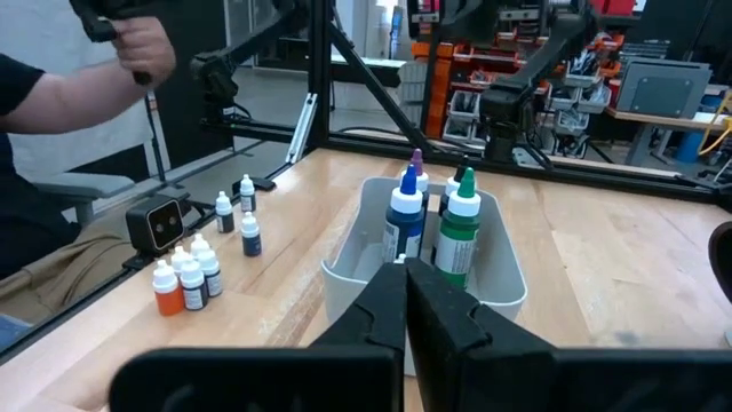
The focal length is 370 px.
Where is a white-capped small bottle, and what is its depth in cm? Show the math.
Position in the image: (224, 211)
Edges: (222, 191), (226, 232)
Span in pixels = sqrt((226 - 222)**2 + (232 - 191)**2) = 41 px
True span ~ 4.8 cm
Depth = focal length * true span / span in pixels = 370 * 4.8 / 41 = 43.3 cm
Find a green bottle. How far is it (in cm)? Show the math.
Position in the image: (461, 216)
Edges: (440, 223), (477, 230)
Span in pixels = sqrt((477 - 440)**2 + (230 - 223)**2) = 38 px
True span ~ 3.3 cm
Depth = focal length * true span / span in pixels = 370 * 3.3 / 38 = 32.1 cm
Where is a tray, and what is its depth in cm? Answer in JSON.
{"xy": [496, 285], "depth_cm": 30.0}
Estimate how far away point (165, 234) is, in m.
0.383
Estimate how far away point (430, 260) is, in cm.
39.6
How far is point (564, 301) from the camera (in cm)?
35.9
